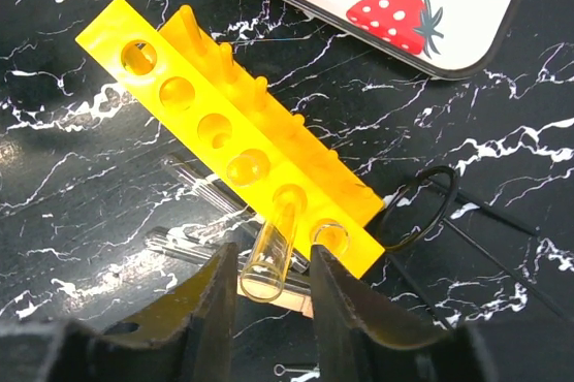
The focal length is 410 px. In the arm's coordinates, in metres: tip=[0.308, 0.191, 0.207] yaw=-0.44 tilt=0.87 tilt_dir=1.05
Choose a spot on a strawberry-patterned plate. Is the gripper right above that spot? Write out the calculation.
Strawberry-patterned plate: pixel (433, 6)
Where the gripper would land: (270, 247)
Offset right in the picture ≈ 0.152 m
Offset up in the picture ≈ 0.183 m
Picture right, in the arm's axes = (cos(yaw), sin(yaw)) = (cos(-0.44), sin(-0.44)) = (0.905, -0.426)
Picture up, in the arm's axes = (-sin(yaw), cos(yaw)) = (0.426, 0.905)
Move = offset right × picture right + offset up × picture up = 0.152 × (0.905, -0.426) + 0.183 × (0.426, 0.905) = (0.216, 0.101) m
New position = tip + move = (0.308, 0.191) + (0.216, 0.101) = (0.524, 0.292) m
Length of the move = √(0.216² + 0.101²) = 0.238 m
Lined up (within 0.02 m)? 0.238 ≥ 0.02, so no
